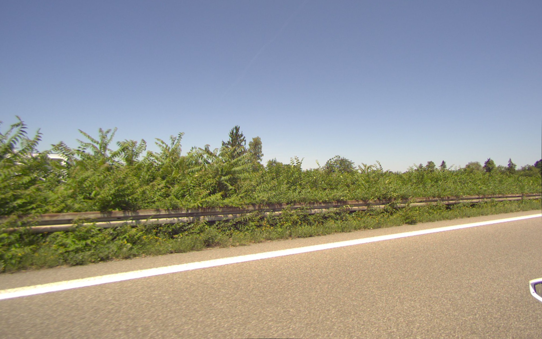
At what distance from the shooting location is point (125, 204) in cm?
518

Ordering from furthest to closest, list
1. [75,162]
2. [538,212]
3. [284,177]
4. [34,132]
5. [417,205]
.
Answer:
[538,212]
[417,205]
[284,177]
[75,162]
[34,132]

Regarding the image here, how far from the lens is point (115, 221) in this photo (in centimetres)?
506

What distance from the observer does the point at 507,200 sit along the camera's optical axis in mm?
13133

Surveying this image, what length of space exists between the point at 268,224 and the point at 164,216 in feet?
7.41

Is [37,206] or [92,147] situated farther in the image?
[92,147]

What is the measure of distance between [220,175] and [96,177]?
8.56 ft

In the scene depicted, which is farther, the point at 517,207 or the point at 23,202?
the point at 517,207

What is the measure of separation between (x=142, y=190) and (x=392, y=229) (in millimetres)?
6144

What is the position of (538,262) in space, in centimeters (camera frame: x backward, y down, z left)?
(-475, 150, -453)

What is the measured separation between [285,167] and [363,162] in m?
4.13

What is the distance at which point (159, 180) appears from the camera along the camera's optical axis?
6.44 meters

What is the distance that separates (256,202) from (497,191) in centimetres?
1230

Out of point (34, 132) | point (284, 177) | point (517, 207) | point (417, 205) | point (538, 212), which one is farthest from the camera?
point (517, 207)

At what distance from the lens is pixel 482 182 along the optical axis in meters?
12.9

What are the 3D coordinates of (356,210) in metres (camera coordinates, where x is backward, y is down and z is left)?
(-8.10, 1.07, -2.42)

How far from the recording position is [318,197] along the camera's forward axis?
7.38m

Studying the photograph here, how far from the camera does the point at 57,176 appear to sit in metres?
5.76

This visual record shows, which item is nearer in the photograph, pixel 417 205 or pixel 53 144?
pixel 53 144

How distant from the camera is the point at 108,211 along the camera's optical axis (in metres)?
4.96

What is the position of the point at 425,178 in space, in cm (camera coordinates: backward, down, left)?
(-1128, 26, -618)

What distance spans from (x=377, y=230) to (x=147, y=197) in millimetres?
5476

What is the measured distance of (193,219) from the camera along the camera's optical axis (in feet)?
18.8
